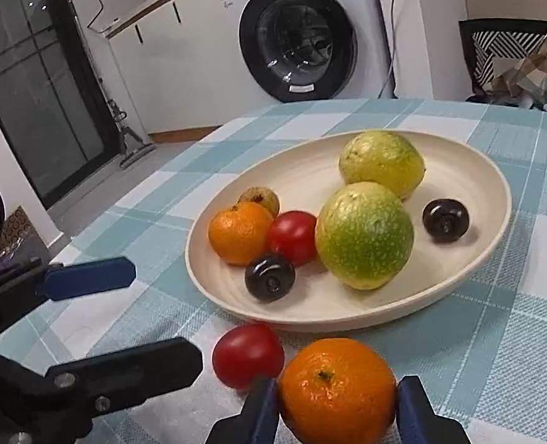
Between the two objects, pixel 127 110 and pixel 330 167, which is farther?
pixel 127 110

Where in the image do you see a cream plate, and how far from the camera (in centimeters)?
(478,177), 21.5 centimeters

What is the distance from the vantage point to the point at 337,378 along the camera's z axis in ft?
0.347

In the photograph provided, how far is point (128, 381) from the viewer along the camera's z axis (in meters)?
0.105

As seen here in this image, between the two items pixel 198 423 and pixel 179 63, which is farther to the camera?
pixel 179 63

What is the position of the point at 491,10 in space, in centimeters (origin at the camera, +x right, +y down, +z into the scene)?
(80.0, -91.0, 117.2)

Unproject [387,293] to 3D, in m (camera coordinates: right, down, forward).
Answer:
(0.056, 0.035, 0.179)

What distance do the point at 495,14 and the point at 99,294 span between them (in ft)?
5.300

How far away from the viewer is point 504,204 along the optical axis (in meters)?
0.174

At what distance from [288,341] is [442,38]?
126.2cm

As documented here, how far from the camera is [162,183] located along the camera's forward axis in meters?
0.432

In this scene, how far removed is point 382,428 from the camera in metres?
0.100

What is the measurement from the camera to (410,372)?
142mm

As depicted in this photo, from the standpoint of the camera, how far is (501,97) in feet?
4.117

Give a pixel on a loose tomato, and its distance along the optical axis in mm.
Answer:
(248,354), 148 mm

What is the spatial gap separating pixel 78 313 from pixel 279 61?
129.0 centimetres

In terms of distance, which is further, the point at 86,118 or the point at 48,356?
the point at 86,118

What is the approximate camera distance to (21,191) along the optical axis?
135.6 centimetres

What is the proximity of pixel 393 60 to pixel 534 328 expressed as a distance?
45.26 inches
